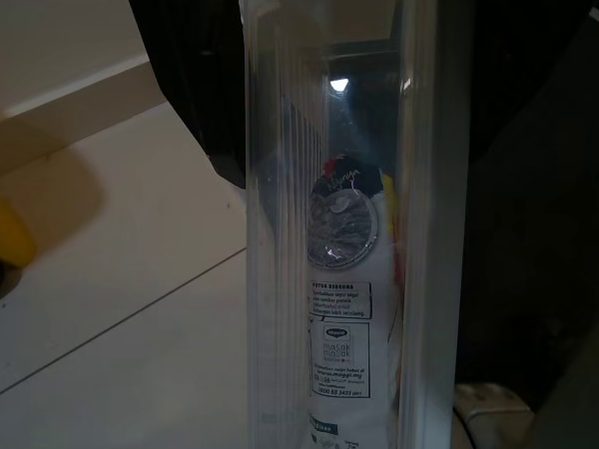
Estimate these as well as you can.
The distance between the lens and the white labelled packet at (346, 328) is 10.1 centimetres.
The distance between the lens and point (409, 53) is 8.1 centimetres.
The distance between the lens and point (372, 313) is 9.8 centimetres.
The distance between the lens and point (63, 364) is 48.3 centimetres.
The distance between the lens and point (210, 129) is 7.8 centimetres.
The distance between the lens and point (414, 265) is 9.0 centimetres.
